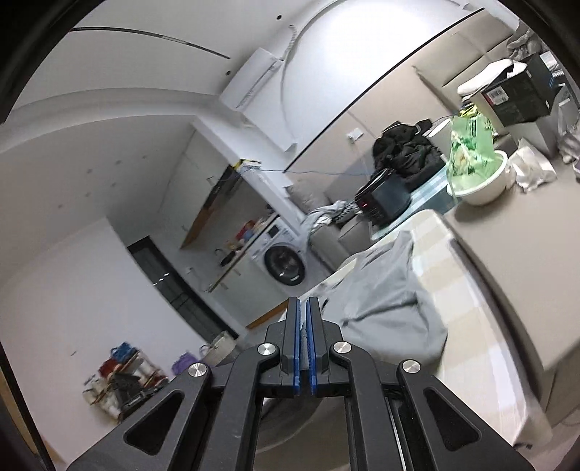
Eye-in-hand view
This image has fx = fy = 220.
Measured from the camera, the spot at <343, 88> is 2.18 m away.
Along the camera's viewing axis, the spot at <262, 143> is 2.78 m out.
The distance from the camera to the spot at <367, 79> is 2.03 m.
